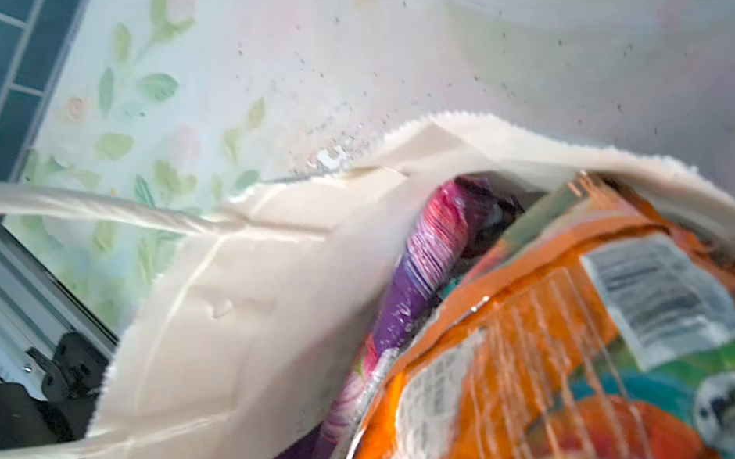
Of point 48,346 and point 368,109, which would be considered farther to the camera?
point 48,346

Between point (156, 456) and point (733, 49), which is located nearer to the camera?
point (156, 456)

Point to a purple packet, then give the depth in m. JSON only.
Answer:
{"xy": [417, 279], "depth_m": 0.218}

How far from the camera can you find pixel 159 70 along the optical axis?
0.547 m

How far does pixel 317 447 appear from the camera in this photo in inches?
9.33

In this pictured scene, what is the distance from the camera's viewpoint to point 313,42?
0.466 metres

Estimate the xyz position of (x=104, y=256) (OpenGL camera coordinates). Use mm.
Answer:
(-253, -27, -568)

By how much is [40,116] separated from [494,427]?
0.727m

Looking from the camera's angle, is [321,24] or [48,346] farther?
[48,346]

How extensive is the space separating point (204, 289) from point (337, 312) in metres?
0.077

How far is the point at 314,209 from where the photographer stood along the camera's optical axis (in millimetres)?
176

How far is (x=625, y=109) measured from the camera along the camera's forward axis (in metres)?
0.343

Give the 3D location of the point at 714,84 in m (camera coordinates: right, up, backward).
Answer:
(0.227, 0.089, -0.317)

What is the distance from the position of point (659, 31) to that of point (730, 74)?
0.175ft

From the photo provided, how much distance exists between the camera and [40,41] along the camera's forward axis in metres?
0.642

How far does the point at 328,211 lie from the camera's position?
0.596ft

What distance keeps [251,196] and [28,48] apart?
608 millimetres

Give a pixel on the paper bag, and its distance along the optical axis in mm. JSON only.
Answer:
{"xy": [190, 344], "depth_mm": 182}

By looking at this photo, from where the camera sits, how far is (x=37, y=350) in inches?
22.40
